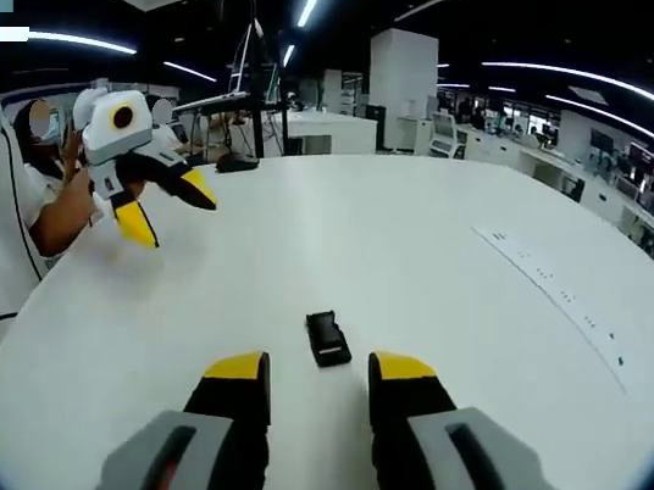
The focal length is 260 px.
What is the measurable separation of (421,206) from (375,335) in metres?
0.245

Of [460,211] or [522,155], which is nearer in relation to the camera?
[460,211]

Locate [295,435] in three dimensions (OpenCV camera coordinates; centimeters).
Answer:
(-1.6, 10.0, 10.7)

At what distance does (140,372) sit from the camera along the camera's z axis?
12.5cm

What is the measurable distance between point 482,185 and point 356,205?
33.1cm

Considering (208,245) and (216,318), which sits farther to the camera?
(208,245)

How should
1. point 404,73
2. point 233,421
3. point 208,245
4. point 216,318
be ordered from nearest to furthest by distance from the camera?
point 233,421 → point 216,318 → point 208,245 → point 404,73

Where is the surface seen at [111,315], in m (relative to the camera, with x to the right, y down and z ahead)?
(-0.191, 0.062, 0.163)

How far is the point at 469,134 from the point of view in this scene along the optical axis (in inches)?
98.21

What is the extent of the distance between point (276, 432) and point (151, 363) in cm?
9.9

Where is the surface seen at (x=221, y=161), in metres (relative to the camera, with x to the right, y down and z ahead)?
(-0.234, -0.187, 0.517)

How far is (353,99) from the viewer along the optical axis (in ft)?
16.567

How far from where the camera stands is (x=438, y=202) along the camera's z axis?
1.217ft

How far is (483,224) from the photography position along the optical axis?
12.22 inches

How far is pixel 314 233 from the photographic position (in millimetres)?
285

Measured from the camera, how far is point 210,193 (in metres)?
0.219

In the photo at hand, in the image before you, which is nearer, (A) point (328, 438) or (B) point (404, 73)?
(A) point (328, 438)

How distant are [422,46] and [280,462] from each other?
17.624 ft

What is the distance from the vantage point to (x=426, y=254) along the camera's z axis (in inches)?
9.79

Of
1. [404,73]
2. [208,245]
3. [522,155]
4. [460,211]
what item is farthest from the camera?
[404,73]

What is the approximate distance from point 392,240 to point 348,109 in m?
5.791

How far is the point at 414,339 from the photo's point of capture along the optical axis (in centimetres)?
16.1

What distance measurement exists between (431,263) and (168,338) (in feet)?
0.775
